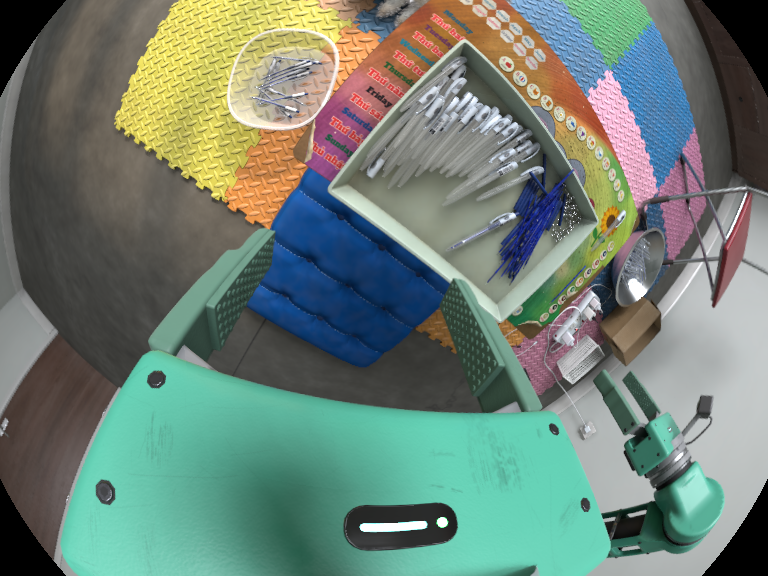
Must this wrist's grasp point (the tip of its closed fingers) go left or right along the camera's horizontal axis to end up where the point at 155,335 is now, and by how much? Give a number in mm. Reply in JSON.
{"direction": "left", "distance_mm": 52}

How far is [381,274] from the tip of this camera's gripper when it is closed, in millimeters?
546

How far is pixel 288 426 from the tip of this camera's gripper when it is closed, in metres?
0.113

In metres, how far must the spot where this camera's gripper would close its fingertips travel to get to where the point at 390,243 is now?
0.516

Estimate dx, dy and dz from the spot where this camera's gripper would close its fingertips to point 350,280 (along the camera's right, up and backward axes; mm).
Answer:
(-80, 11, -555)

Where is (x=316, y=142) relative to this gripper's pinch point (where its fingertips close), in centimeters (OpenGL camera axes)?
(-7.7, 18.2, -15.0)

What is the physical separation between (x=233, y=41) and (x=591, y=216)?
0.909 metres

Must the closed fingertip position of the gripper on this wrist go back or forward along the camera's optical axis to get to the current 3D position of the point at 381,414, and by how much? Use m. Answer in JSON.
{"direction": "back", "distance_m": 0.099}

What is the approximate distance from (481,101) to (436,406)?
126.3 cm

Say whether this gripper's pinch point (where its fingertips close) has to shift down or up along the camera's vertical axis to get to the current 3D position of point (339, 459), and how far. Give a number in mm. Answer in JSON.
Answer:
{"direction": "down", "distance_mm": 38}

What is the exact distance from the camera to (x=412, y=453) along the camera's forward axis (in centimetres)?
4.1

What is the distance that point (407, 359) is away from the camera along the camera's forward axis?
980 millimetres

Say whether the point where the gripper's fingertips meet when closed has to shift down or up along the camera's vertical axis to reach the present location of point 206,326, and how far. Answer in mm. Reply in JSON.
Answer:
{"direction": "down", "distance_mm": 23}

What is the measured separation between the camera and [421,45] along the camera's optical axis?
8.98 inches

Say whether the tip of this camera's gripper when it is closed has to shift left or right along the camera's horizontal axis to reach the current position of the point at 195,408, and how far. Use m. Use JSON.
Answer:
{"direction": "left", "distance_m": 0.021}

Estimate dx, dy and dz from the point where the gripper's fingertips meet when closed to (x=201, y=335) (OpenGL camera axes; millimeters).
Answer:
(-48, -25, 76)

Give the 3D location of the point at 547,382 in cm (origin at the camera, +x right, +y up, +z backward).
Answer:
(92.3, -53.3, -119.0)

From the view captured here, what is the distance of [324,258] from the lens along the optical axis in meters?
0.655

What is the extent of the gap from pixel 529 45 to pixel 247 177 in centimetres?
68.2

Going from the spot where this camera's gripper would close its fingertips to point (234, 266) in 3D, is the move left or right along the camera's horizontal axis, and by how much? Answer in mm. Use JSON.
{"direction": "left", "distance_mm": 47}
